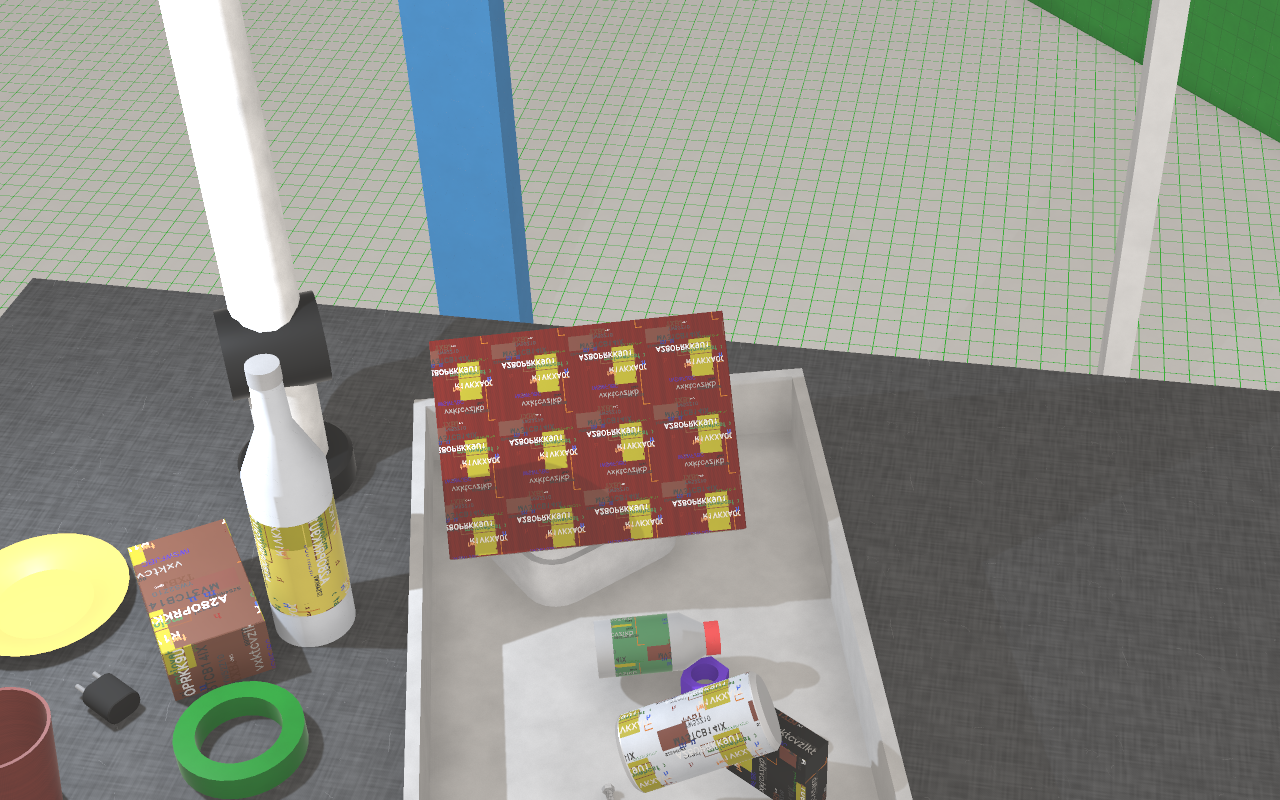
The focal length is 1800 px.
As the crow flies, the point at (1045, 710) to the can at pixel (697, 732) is 0.35 meters.
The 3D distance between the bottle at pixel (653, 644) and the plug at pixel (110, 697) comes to 0.49 meters.
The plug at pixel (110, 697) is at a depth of 1.60 meters.
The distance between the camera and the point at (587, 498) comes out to 1.64 meters.
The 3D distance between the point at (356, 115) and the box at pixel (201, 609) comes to 2.82 meters.
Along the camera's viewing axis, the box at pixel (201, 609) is 1.63 meters out.
